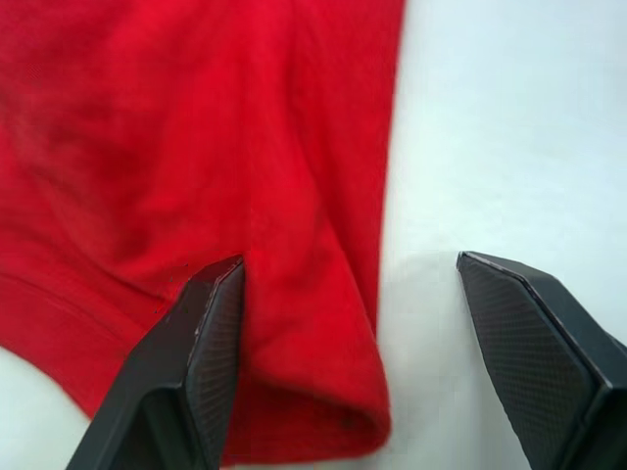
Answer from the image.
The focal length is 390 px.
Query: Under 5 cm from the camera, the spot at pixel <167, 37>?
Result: Nope
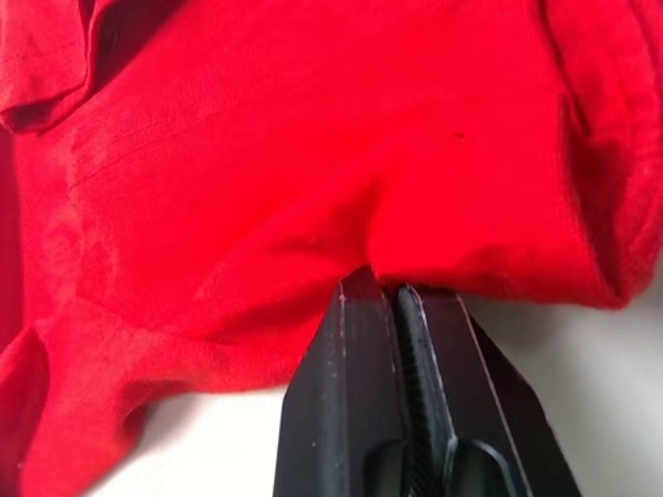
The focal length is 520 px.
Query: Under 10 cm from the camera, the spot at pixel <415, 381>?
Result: Yep
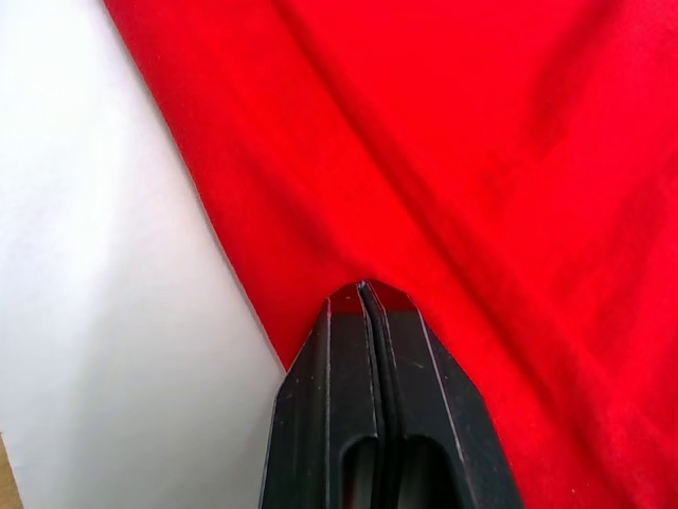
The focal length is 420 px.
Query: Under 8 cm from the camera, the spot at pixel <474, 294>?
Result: Nope
